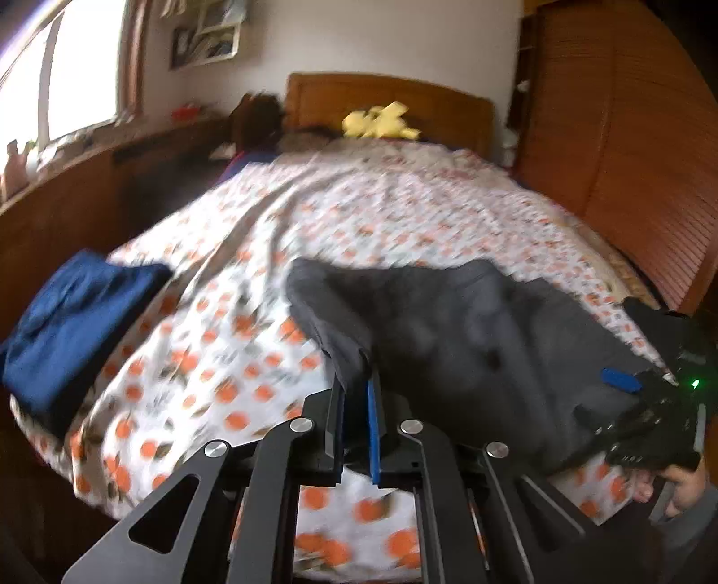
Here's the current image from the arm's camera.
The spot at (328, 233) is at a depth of 22.2 in.
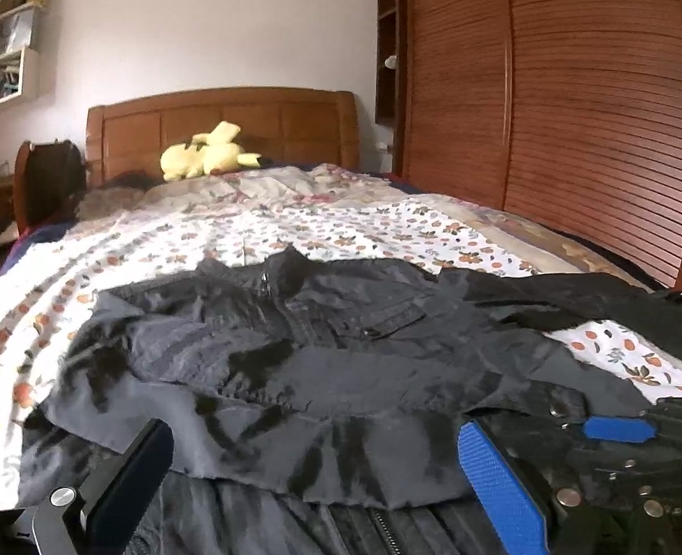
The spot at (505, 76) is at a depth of 37.9 in.
